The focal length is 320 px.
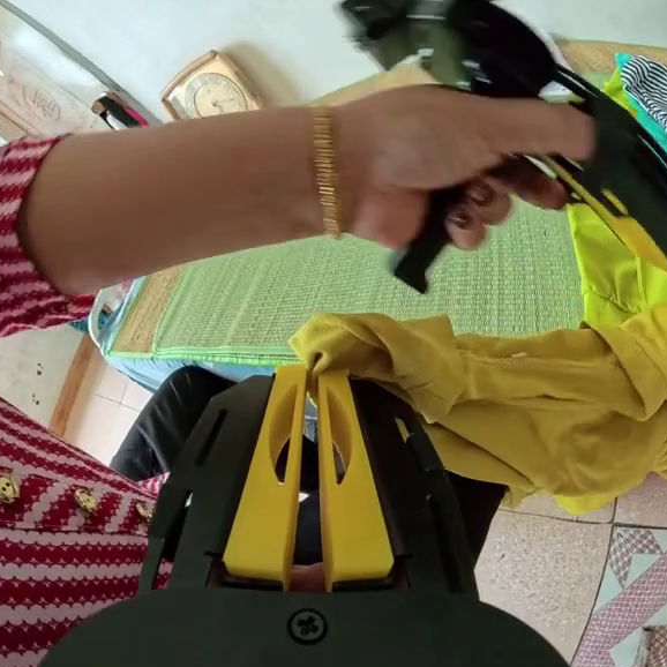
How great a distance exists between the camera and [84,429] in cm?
223.2

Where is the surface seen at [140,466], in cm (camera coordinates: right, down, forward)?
(-35.5, 23.7, 49.1)

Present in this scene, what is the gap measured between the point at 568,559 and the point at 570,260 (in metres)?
0.74

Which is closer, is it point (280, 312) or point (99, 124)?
point (280, 312)

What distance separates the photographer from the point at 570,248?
37.2 cm

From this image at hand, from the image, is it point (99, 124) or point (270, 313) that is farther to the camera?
point (99, 124)

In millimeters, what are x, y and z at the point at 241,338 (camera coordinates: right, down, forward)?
(-172, 8, 593)

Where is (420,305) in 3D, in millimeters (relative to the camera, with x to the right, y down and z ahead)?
(122, -41, 447)

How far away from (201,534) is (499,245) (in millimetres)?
493

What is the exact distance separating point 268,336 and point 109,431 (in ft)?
7.43

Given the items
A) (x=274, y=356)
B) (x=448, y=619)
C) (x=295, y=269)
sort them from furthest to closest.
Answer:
(x=295, y=269) → (x=274, y=356) → (x=448, y=619)

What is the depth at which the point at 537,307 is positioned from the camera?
0.36m

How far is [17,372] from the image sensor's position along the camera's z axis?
7.535 feet

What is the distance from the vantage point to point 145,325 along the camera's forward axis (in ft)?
2.90

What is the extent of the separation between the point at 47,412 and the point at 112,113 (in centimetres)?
304.0

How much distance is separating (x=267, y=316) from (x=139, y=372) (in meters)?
0.63

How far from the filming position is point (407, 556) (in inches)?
2.22

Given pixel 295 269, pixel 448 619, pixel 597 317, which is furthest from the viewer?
pixel 295 269

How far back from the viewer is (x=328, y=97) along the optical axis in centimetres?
104.1

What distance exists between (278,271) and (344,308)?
0.686 ft

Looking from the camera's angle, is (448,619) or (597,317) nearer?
(448,619)

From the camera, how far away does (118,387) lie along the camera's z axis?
222.8 cm

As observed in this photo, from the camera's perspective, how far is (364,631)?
0.04 metres
